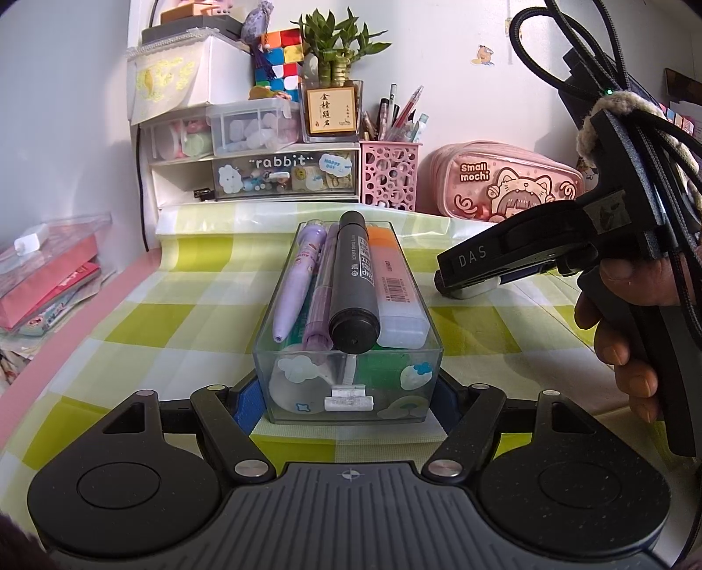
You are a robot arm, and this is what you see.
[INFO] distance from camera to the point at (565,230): 117 mm
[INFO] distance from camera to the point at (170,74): 207 mm
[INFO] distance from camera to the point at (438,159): 394 mm
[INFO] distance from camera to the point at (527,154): 340 mm
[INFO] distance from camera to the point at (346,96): 327 mm
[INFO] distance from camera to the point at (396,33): 338 mm
